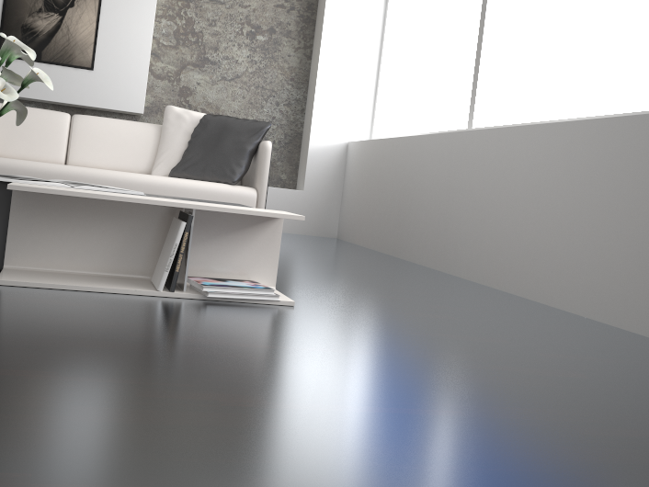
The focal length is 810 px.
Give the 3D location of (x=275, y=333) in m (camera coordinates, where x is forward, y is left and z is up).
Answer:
(2.28, 0.14, -0.25)

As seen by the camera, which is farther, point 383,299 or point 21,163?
point 21,163

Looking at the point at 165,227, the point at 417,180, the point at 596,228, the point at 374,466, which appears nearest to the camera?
the point at 374,466

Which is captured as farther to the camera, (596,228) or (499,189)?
(499,189)

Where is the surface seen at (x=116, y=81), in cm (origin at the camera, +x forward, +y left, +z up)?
(663, 172, 134)

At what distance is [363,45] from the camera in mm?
7154

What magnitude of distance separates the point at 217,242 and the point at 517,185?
1852mm

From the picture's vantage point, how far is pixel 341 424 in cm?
147

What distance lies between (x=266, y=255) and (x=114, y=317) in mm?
926

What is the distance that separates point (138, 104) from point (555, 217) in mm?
4046

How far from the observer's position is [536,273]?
3.94 meters

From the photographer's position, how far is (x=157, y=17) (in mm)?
6934

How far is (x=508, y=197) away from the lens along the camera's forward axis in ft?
14.0

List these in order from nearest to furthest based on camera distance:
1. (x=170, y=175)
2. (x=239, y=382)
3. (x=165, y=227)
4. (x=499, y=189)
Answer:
(x=239, y=382) < (x=165, y=227) < (x=499, y=189) < (x=170, y=175)

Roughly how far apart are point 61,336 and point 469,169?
327 centimetres

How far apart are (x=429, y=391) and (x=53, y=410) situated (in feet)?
2.66

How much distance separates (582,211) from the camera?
11.8 ft

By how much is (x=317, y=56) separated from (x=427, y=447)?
6.07 meters

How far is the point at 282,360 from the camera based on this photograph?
1937 millimetres

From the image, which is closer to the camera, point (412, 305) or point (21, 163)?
point (412, 305)

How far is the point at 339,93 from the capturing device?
7136 millimetres

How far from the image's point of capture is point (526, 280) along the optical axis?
402 cm

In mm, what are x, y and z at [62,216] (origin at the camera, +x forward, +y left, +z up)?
(2834, 915, 96)
